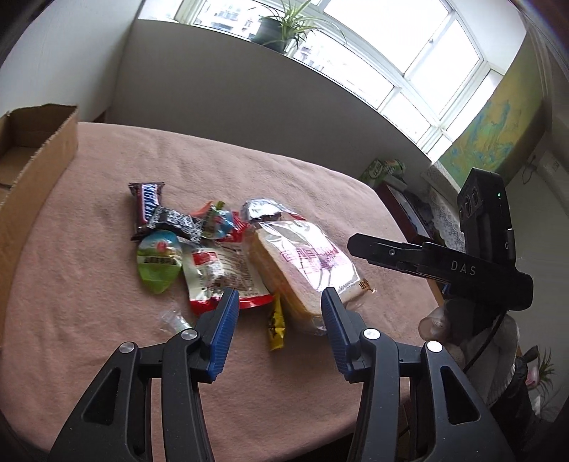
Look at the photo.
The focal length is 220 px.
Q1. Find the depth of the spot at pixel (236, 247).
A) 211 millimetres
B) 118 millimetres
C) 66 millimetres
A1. A) 211 millimetres

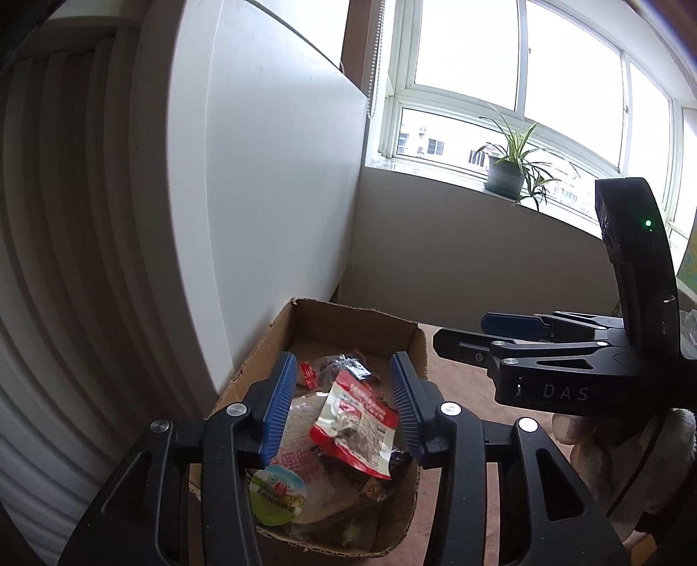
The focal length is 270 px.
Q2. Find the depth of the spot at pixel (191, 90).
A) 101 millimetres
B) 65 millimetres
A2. A) 101 millimetres

